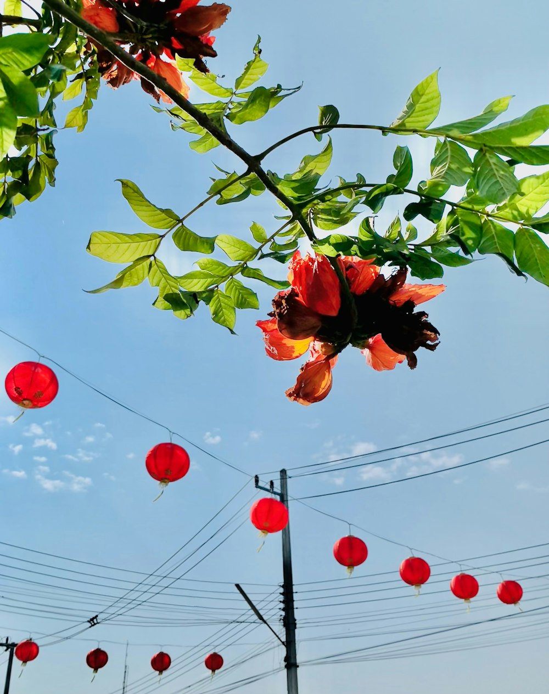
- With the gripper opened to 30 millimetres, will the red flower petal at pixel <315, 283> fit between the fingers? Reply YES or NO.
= NO
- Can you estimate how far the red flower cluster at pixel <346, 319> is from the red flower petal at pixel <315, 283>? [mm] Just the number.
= 70
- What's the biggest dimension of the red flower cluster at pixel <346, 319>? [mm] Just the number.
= 227
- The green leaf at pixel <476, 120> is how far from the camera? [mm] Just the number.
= 900
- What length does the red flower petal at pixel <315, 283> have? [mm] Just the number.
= 88
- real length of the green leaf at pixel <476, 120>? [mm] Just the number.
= 93
